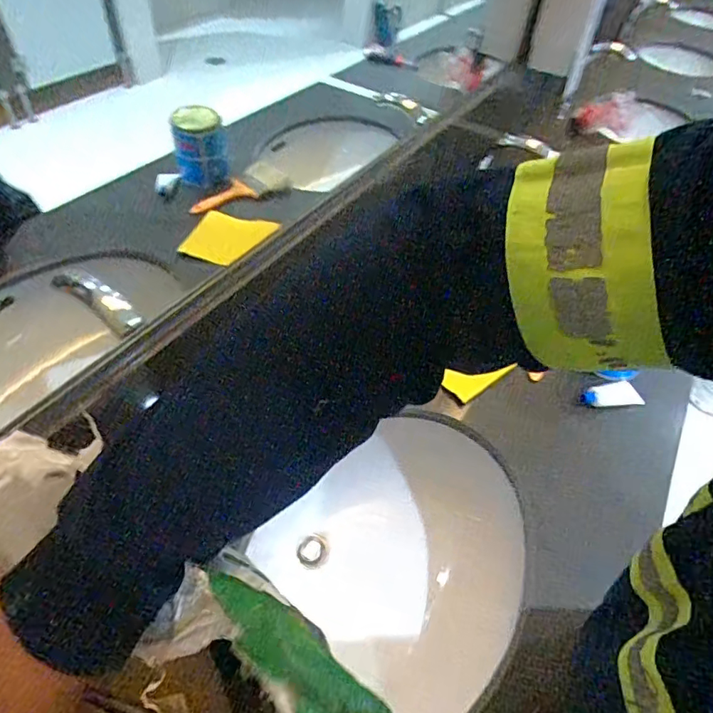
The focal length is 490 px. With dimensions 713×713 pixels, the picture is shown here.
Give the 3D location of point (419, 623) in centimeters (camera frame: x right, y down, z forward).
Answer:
(9.4, 39.9, 73.7)

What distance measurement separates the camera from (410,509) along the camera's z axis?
0.798 metres

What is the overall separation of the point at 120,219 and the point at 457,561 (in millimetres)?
898

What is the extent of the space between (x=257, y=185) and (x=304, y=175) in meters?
0.486

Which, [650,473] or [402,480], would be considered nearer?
[650,473]

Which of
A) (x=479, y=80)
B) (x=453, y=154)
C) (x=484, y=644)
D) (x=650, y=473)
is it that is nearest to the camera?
(x=650, y=473)

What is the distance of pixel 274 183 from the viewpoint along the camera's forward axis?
3.450 feet

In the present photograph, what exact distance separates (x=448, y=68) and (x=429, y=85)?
0.072m

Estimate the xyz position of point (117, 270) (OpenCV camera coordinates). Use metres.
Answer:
(-0.440, -0.158, 0.909)

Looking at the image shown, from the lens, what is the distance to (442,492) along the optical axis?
2.629 ft

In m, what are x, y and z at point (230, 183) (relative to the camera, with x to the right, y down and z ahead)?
(-0.264, -0.365, 1.037)

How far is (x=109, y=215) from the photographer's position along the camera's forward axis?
3.228ft

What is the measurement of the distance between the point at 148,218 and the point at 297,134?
1.763 ft

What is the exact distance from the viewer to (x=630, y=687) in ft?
0.911

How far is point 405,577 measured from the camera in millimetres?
775

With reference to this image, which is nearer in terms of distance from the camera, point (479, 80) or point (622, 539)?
point (622, 539)

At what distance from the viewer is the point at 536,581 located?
0.690m

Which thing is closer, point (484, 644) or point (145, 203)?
point (484, 644)

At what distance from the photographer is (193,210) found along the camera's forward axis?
99.5 cm

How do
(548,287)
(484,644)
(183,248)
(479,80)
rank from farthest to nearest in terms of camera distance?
1. (479,80)
2. (183,248)
3. (484,644)
4. (548,287)

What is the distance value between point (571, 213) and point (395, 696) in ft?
2.366

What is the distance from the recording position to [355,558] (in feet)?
2.594

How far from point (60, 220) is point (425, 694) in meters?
1.037
